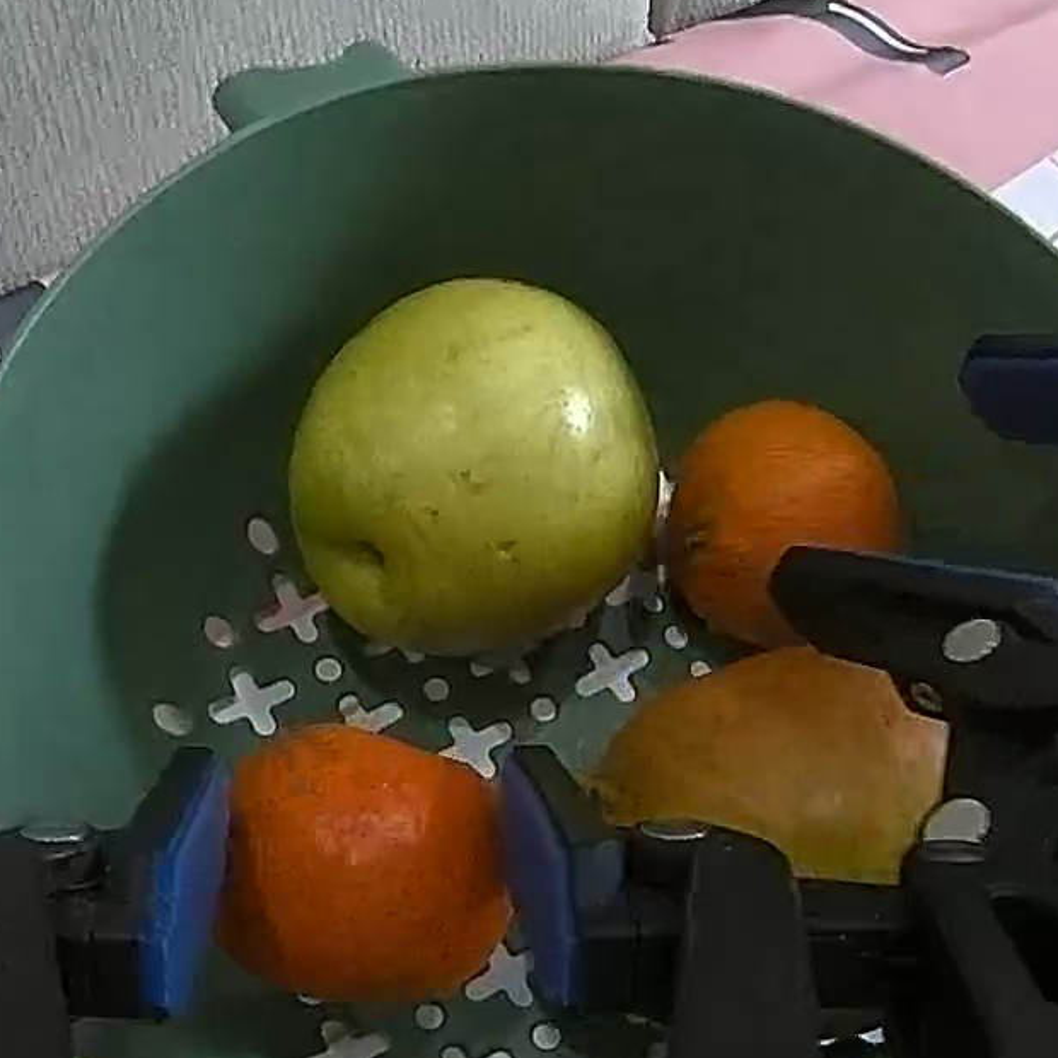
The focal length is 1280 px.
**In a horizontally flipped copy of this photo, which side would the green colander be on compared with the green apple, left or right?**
right

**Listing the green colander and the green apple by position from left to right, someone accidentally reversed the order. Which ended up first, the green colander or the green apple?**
the green apple

